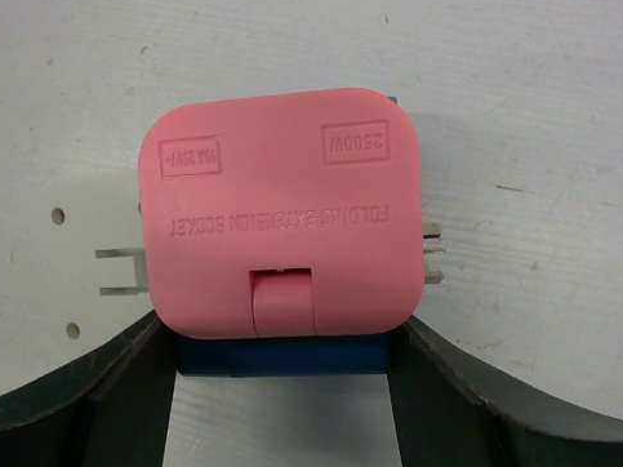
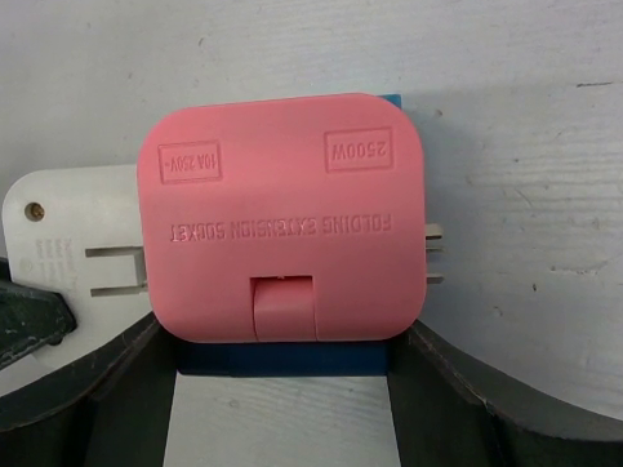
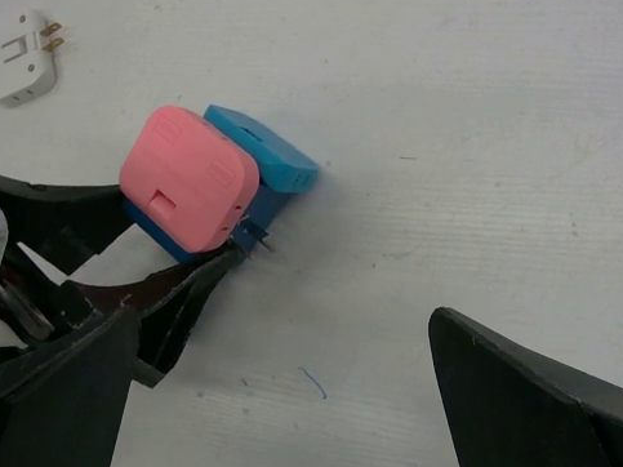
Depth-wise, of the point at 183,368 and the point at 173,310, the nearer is the point at 173,310.
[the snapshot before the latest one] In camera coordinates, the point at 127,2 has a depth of 253 millimeters.
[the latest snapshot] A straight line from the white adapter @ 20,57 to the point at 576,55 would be 365 millimeters long.
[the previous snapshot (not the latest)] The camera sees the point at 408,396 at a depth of 120 millimeters.
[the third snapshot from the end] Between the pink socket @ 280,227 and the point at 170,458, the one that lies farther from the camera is the point at 170,458.
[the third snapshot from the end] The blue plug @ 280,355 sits 132 millimeters from the camera.
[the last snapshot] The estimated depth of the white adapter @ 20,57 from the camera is 363 millimeters.
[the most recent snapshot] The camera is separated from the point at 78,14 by 373 millimeters.
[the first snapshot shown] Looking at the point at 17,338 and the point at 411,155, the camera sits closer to the point at 411,155.
